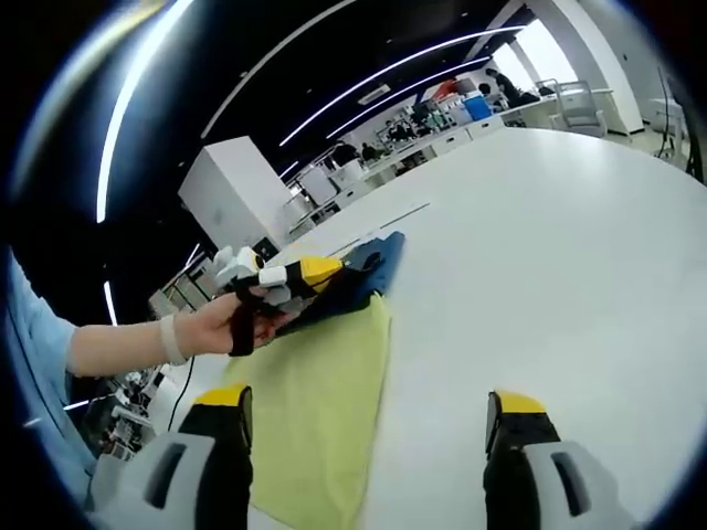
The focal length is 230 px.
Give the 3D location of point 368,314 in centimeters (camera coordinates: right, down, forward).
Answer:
(0.3, 3.5, 25.1)

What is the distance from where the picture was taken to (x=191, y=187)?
245.1 centimetres

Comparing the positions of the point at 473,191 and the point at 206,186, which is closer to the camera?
the point at 473,191

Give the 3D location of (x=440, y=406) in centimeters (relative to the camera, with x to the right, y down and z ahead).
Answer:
(4.6, 7.7, 12.3)

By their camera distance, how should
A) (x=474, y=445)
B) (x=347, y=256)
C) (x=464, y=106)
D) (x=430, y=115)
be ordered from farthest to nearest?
(x=430, y=115)
(x=464, y=106)
(x=347, y=256)
(x=474, y=445)

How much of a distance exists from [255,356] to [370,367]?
24.9cm

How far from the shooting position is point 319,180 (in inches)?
90.69

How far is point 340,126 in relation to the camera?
208.32 inches

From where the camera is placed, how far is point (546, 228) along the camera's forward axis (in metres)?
0.177

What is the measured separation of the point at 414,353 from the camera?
6.75 inches

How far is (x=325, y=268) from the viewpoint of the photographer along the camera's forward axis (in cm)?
25.2

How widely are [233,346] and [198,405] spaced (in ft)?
0.655

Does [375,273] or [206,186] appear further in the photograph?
[206,186]

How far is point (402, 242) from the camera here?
0.346 metres

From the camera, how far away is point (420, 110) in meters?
4.279

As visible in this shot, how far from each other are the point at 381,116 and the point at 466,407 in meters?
6.626

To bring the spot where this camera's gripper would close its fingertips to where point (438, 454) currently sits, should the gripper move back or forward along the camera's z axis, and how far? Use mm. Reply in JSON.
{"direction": "back", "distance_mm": 30}

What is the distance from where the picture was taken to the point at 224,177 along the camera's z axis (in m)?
2.316

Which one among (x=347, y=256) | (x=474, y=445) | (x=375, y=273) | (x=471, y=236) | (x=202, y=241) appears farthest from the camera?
(x=202, y=241)

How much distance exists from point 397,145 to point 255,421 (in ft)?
19.296

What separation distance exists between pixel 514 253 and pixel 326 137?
668.2 cm

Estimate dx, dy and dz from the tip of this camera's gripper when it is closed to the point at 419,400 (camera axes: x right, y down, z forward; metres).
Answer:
(0.024, 0.022, 0.009)

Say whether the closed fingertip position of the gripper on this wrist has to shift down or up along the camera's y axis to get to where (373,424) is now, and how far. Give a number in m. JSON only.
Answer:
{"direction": "down", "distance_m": 0.042}

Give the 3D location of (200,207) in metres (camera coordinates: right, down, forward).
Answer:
(-2.367, -1.077, 2.605)

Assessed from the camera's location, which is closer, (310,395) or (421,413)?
(421,413)

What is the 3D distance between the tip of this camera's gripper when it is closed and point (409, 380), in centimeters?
3.7

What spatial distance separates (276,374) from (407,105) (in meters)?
6.606
